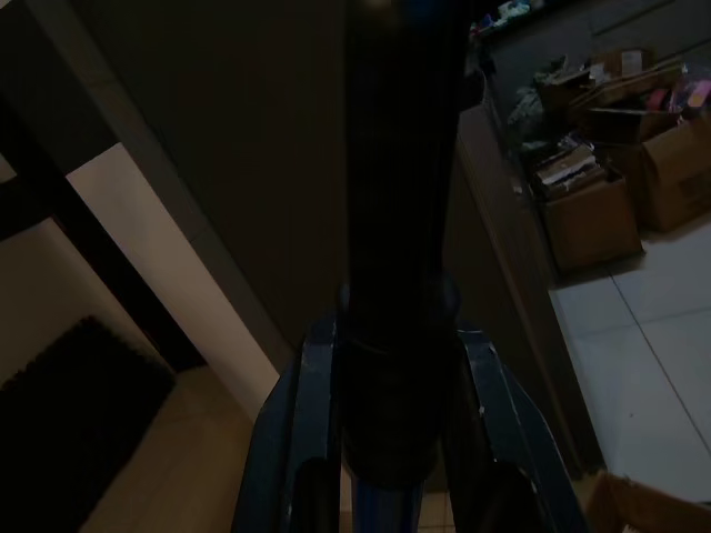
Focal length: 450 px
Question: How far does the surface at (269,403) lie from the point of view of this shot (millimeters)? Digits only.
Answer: 77

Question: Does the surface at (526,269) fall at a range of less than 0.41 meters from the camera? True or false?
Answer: False

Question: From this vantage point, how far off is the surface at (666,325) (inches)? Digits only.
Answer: 40.5

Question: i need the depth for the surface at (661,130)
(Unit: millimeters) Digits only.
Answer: 1217

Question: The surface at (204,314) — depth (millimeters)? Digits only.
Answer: 755

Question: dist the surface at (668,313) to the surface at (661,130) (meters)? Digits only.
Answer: 0.529

